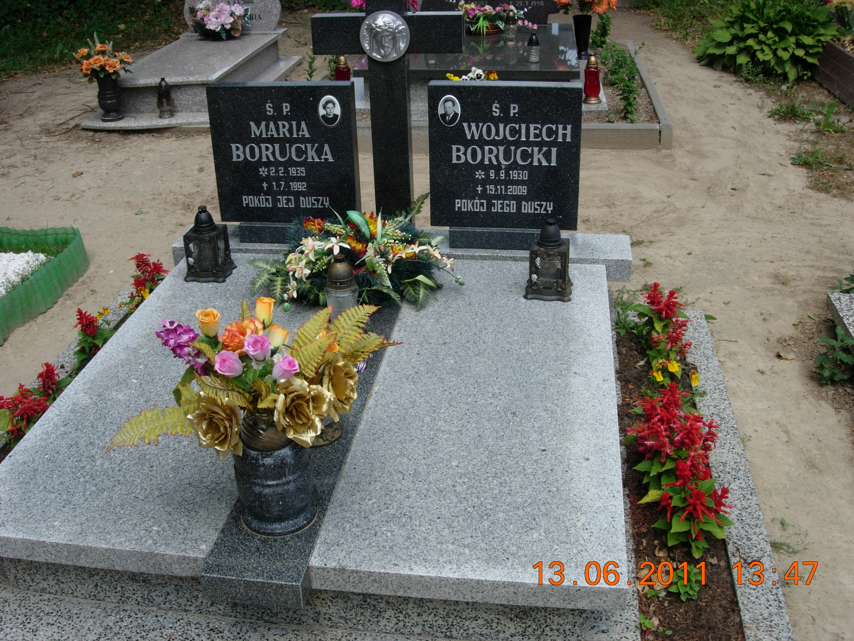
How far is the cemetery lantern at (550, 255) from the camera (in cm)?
297.0
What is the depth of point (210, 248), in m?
3.09
